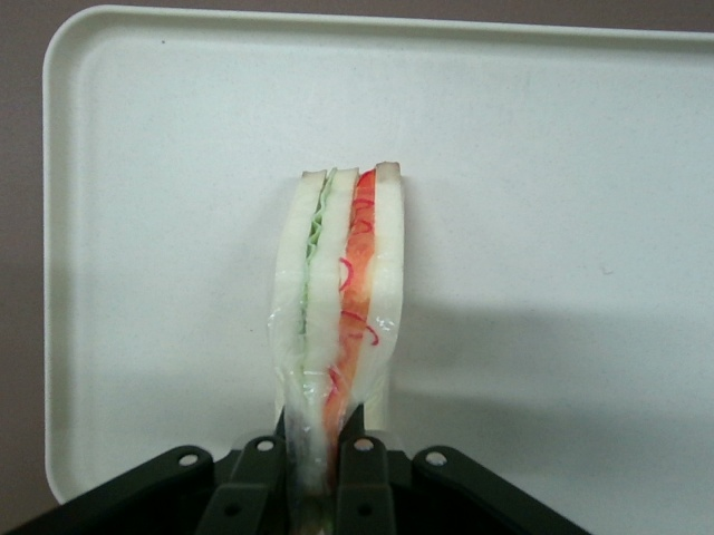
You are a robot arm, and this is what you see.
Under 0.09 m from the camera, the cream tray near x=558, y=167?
No

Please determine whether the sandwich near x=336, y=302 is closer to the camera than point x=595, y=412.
Yes

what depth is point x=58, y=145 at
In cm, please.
About 21.9 cm

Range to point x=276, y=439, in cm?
About 12.0 cm

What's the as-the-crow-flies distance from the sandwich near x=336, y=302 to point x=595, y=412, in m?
About 0.160 m

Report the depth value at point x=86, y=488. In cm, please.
About 23.8 cm

